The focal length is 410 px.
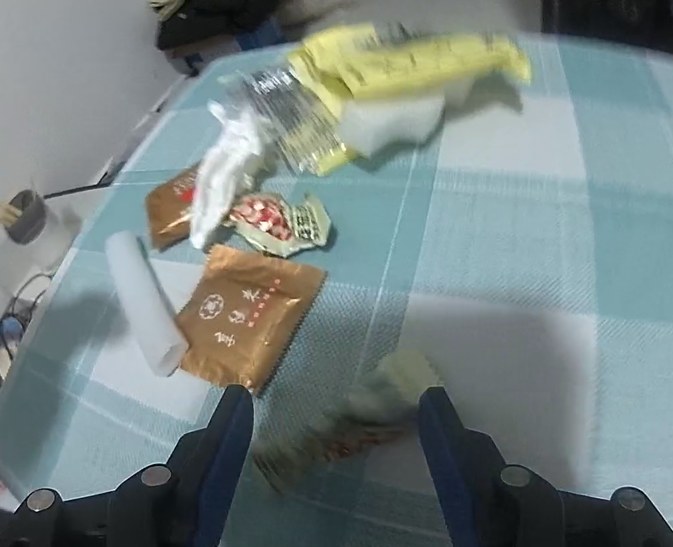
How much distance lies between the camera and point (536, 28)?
1052 mm

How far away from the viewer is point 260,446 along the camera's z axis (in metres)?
0.14

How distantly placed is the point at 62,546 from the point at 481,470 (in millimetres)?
88

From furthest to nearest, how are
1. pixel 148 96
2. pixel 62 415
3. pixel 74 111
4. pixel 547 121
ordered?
pixel 148 96 > pixel 74 111 > pixel 547 121 > pixel 62 415

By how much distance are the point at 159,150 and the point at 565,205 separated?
0.869 ft

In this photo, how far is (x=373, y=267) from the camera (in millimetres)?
171

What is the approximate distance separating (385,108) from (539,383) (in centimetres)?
13.0

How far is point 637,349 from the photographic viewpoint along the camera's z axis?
11.9cm

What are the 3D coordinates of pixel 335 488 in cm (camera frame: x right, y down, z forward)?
(0.0, 7.3, 12.5)

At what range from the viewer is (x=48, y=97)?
0.80 m

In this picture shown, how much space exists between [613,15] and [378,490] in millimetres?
436

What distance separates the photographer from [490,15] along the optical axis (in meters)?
1.15

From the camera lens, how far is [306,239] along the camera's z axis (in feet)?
0.58

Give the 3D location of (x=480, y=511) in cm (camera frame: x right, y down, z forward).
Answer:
(2.8, 4.5, 6.5)

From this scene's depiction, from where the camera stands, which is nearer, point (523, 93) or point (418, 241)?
point (418, 241)

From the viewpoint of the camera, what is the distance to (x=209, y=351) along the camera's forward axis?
0.537 feet

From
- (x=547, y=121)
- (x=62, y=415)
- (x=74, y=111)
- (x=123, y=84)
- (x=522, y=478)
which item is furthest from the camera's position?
(x=123, y=84)

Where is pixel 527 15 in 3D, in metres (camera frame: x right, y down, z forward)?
(0.664, -0.910, 1.114)

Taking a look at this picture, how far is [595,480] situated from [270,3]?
125.9 cm

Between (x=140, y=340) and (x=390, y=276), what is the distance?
0.12 metres

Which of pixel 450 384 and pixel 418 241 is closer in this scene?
pixel 450 384

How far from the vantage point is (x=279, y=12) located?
1269 mm
